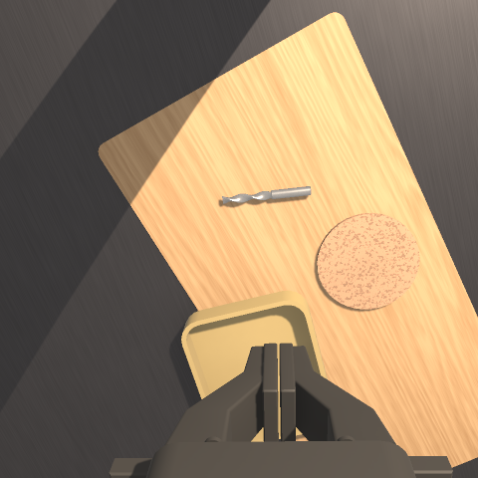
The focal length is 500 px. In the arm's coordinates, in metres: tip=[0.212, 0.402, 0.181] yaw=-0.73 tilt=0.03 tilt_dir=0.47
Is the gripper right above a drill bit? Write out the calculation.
Drill bit: pixel (271, 194)
Spot straight below the gripper: (272, 199)
Gap right in the picture ≈ -0.002 m
Gap up in the picture ≈ 0.006 m
Picture right, in the arm's axes = (cos(yaw), sin(yaw)) = (cos(-0.73), sin(-0.73)) = (0.745, -0.667)
Picture up, in the arm's axes = (-sin(yaw), cos(yaw)) = (0.667, 0.745)
Move = gap right × picture right + gap up × picture up = -0.002 × (0.745, -0.667) + 0.006 × (0.667, 0.745) = (0.003, 0.006) m
Goal = tip + move = (0.212, 0.402) + (0.003, 0.006) = (0.215, 0.408) m
Distance to move = √(0.003² + 0.006²) = 0.007 m
Lined up (within 0.02 m)? 0.007 < 0.02, so yes
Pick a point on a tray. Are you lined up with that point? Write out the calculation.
Tray: pixel (244, 328)
Spot straight below the gripper: (272, 199)
Gap right in the picture ≈ -0.028 m
Gap up in the picture ≈ -0.122 m
Picture right, in the arm's axes = (cos(yaw), sin(yaw)) = (cos(-0.73), sin(-0.73)) = (0.745, -0.667)
Picture up, in the arm's axes = (-sin(yaw), cos(yaw)) = (0.667, 0.745)
Move = gap right × picture right + gap up × picture up = -0.028 × (0.745, -0.667) + (-0.122) × (0.667, 0.745) = (-0.102, -0.072) m
Goal = tip + move = (0.212, 0.402) + (-0.102, -0.072) = (0.110, 0.330) m
Distance to move = √((-0.102)² + (-0.072)²) = 0.125 m
Lined up (within 0.02 m)? 0.125 ≥ 0.02, so no
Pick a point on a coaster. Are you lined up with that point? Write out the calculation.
Coaster: pixel (367, 261)
Spot straight below the gripper: (272, 199)
Gap right in the picture ≈ 0.083 m
Gap up in the picture ≈ -0.057 m
Picture right, in the arm's axes = (cos(yaw), sin(yaw)) = (cos(-0.73), sin(-0.73)) = (0.745, -0.667)
Picture up, in the arm's axes = (-sin(yaw), cos(yaw)) = (0.667, 0.745)
Move = gap right × picture right + gap up × picture up = 0.083 × (0.745, -0.667) + (-0.057) × (0.667, 0.745) = (0.024, -0.098) m
Goal = tip + move = (0.212, 0.402) + (0.024, -0.098) = (0.236, 0.304) m
Distance to move = √(0.024² + (-0.098)²) = 0.101 m
Lined up (within 0.02 m)? 0.101 ≥ 0.02, so no
